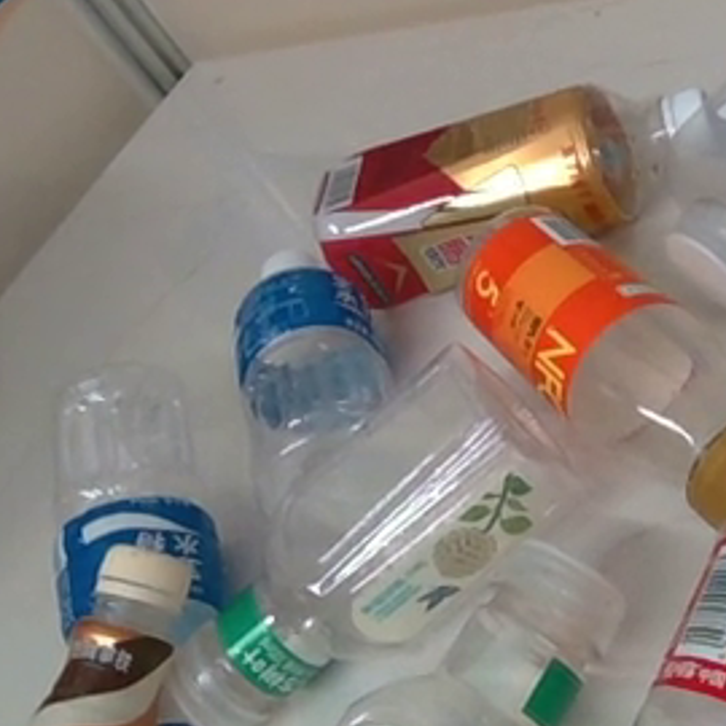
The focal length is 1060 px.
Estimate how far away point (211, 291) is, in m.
0.621
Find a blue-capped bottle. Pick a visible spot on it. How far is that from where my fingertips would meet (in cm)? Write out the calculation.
Where the fingertips would meet: at (437, 681), depth ~ 9.4 cm
Blue-capped bottle: at (133, 490), depth ~ 43.7 cm
Ahead = object depth - fingertip depth = 43.7 - 9.4 = 34.3 cm
Right of the fingertips ~ -12.1 cm
Down from the fingertips ~ 4.4 cm
Straight-line distance = sqrt(ahead**2 + right**2 + down**2) = sqrt(34.3**2 + (-12.1)**2 + 4.4**2) = 36.6 cm
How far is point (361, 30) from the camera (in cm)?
76.3
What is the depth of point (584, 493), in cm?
37.4
